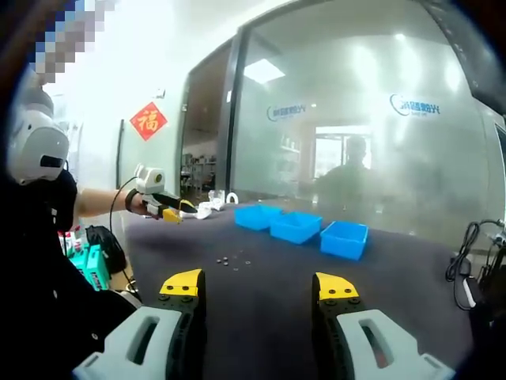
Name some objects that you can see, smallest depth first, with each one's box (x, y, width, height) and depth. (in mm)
- blue plastic bin: [320, 221, 48, 39]; 354 mm
- blue plastic bin: [270, 212, 53, 32]; 456 mm
- blue plastic bin: [234, 205, 48, 25]; 550 mm

